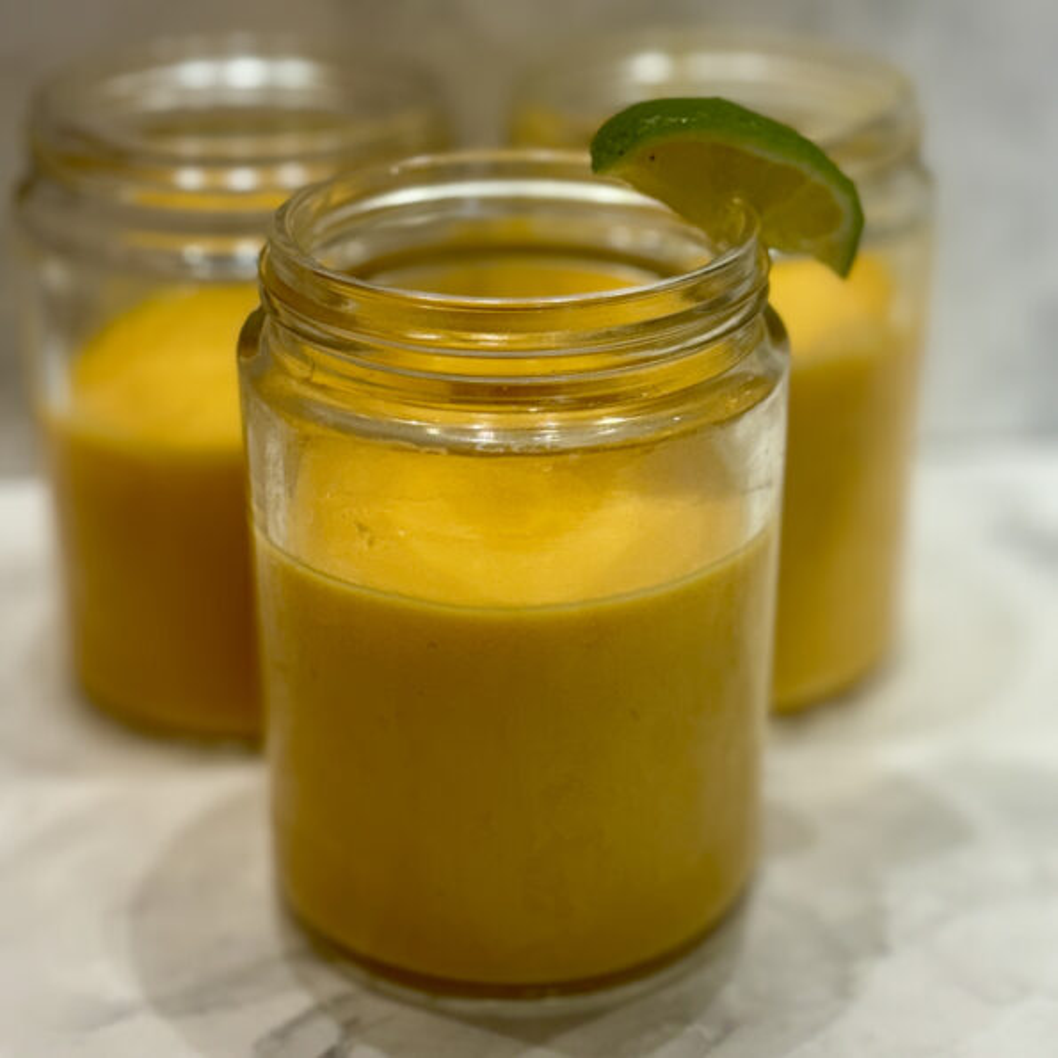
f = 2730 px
(1) To pick up the lime wedge near [731, 173], how wide is it across, in centimeters?
Solution: 1.6
(2) need distance the jar rim near [489, 180] to the lime wedge near [731, 173]
In centimeters, please.
Solution: 4.6
(3) Report the depth value at the lime wedge near [731, 173]. In centimeters, please.
Solution: 34.4
(4) how long is the thing, the jar rim near [489, 180]
In centimeters, please.
Solution: 6.4
